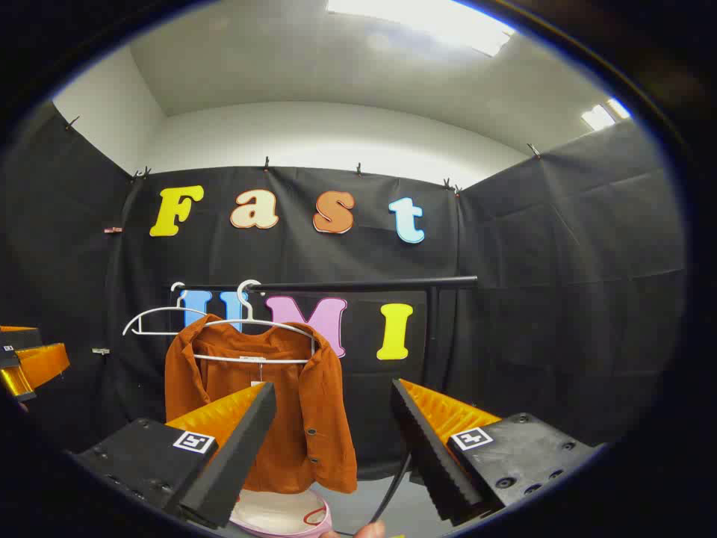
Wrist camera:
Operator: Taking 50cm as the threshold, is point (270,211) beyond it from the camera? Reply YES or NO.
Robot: YES
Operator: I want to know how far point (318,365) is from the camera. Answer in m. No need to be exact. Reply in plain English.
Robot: In this image, the depth of point (318,365) is roughly 0.45m.
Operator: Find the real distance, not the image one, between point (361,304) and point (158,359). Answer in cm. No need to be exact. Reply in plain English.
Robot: The distance of point (361,304) from point (158,359) is about 99cm.
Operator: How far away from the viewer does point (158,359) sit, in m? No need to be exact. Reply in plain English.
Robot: The z-distance from the camera to point (158,359) is 0.72m.
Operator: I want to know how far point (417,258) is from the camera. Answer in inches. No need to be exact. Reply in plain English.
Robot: The range from the camera to point (417,258) is 47in.
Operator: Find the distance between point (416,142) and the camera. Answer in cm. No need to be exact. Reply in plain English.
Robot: The distance between the lens and point (416,142) is 191cm.
